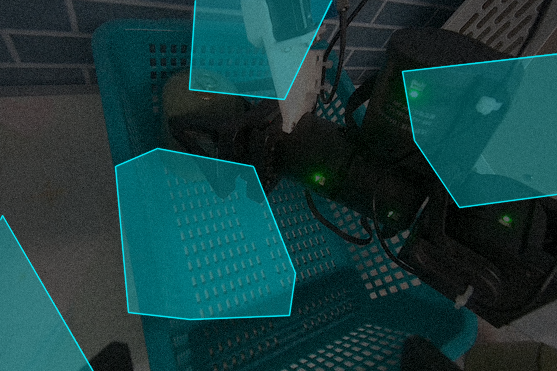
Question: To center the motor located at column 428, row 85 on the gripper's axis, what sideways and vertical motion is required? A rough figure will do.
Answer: 8 centimetres to the right, 6 centimetres up

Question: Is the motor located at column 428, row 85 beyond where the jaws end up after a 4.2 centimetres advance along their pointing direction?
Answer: Yep

